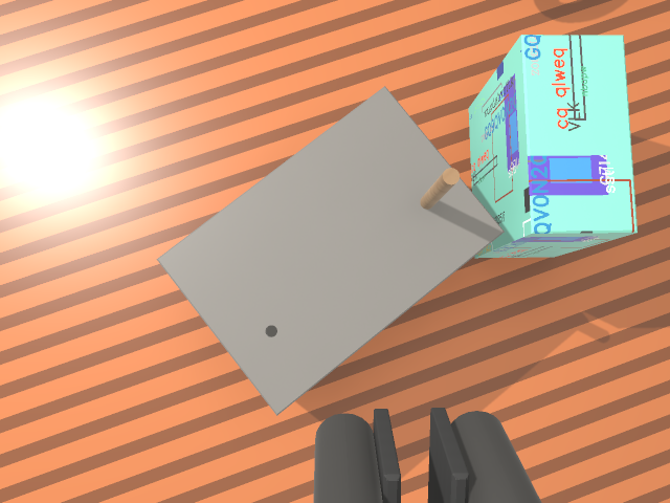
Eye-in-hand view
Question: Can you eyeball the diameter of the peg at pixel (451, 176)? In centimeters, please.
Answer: ~0.5 centimetres

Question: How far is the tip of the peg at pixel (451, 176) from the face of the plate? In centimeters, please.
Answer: ~4.1 centimetres

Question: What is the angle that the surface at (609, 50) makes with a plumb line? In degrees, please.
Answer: ~90 degrees

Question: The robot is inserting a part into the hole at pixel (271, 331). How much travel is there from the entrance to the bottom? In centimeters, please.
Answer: ~0.6 centimetres

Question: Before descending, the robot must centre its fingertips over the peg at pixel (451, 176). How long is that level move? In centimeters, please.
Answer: ~7.2 centimetres

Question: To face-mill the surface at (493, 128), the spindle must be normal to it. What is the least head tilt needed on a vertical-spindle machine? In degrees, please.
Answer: ~90 degrees

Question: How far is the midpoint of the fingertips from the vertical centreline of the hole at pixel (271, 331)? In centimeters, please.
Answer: ~3.2 centimetres

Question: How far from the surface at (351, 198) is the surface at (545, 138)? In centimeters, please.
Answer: ~7.5 centimetres

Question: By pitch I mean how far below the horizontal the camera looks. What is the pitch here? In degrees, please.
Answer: ~83 degrees

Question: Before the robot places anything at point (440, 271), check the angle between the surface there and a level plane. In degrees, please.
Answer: ~0 degrees

